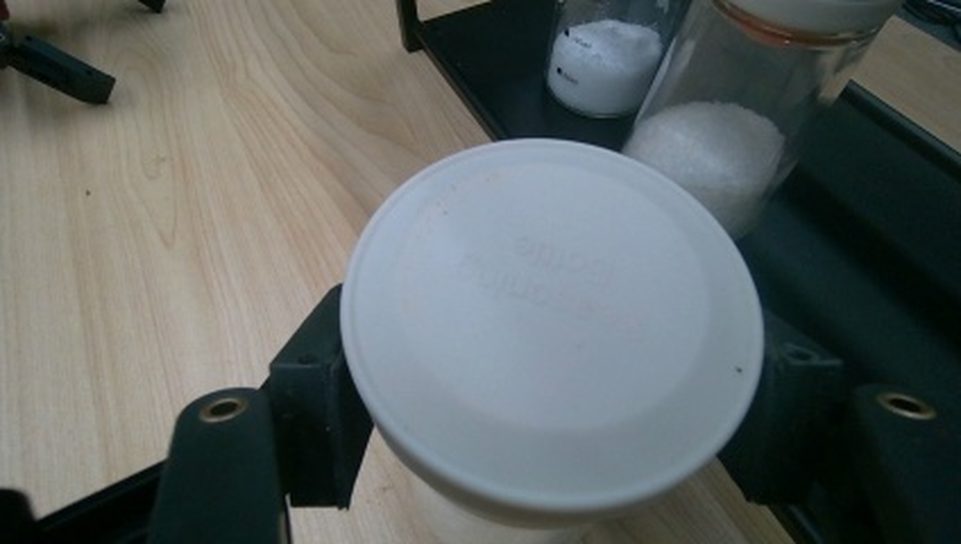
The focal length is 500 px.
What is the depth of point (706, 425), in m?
0.063
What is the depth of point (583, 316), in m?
0.069
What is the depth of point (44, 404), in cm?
19.6
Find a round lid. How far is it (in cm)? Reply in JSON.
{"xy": [551, 311], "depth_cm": 6.9}
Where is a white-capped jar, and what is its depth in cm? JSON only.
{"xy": [762, 60], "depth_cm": 14.7}
